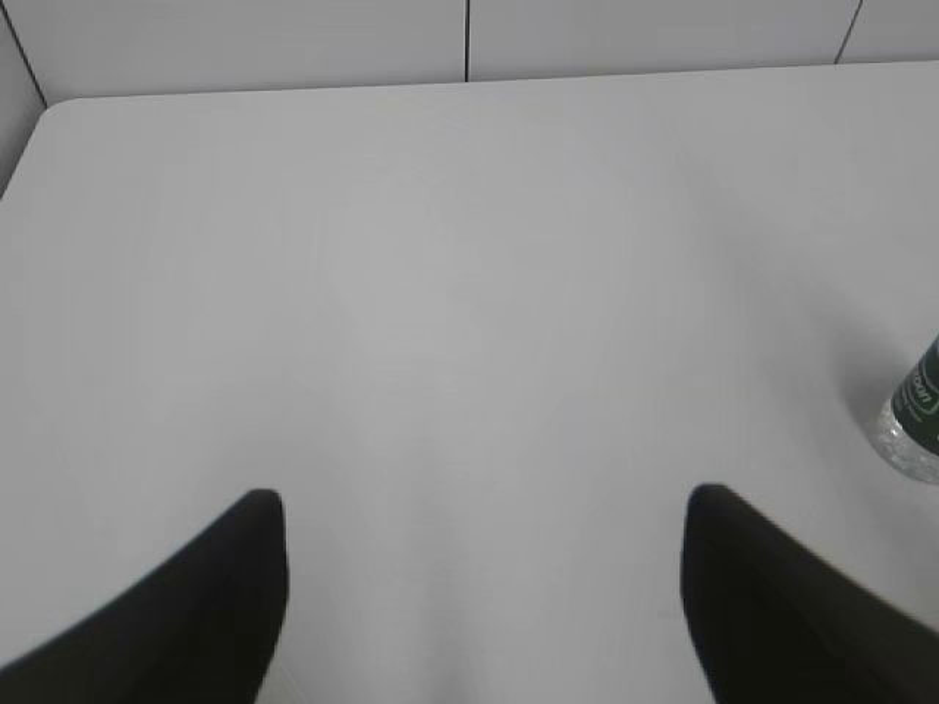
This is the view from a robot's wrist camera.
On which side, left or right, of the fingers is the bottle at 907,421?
Right.
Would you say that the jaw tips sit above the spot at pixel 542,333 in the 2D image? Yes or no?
No.
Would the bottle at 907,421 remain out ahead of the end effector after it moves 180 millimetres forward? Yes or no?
Yes.
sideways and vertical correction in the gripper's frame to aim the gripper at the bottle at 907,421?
Right: 243 millimetres, down: 121 millimetres.
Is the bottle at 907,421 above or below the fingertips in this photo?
Above.
